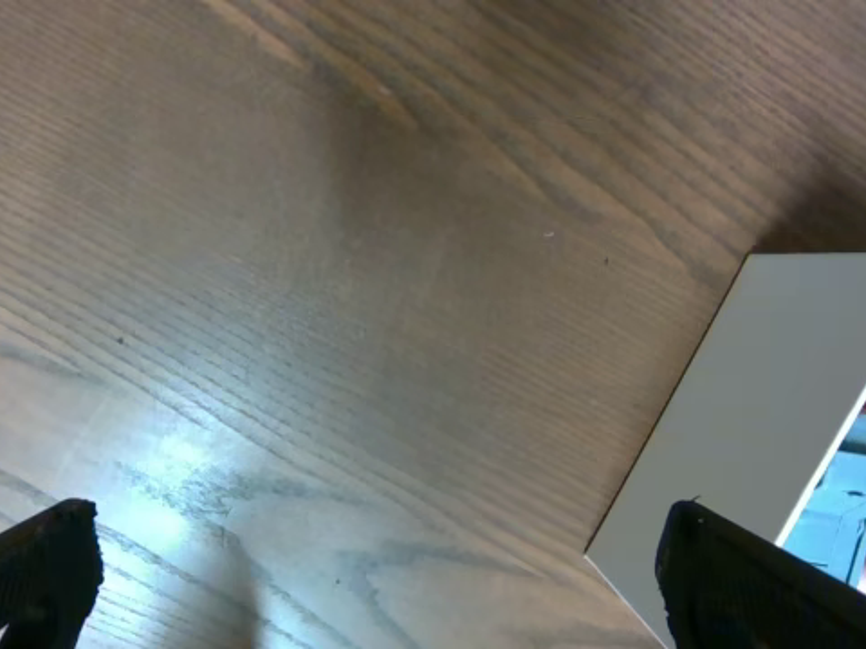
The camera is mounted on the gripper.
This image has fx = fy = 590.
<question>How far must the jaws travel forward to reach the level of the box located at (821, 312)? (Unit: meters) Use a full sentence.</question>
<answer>The approach depth from the fingertips to the box located at (821, 312) is about 0.154 m.</answer>
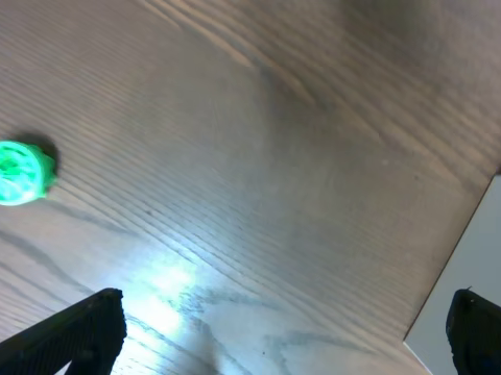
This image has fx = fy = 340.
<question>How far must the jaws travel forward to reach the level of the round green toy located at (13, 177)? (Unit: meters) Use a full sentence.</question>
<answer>The approach depth from the fingertips to the round green toy located at (13, 177) is about 0.173 m.</answer>
